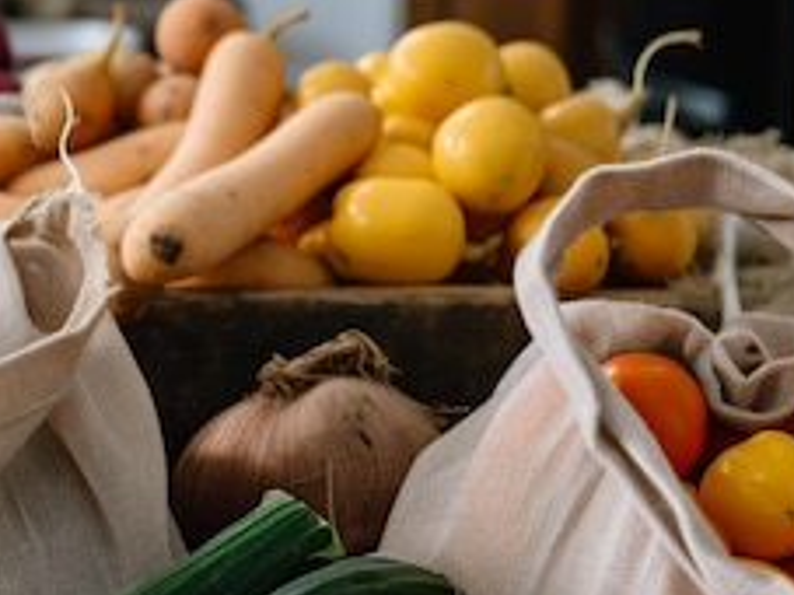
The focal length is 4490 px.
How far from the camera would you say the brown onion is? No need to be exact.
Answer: 189 cm
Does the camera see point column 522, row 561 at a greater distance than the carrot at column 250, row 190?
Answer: No
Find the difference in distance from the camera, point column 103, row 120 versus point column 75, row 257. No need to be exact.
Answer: 51 cm
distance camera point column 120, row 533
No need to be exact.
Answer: 175 cm
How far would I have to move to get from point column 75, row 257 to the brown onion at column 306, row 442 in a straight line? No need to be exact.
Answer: 16 cm
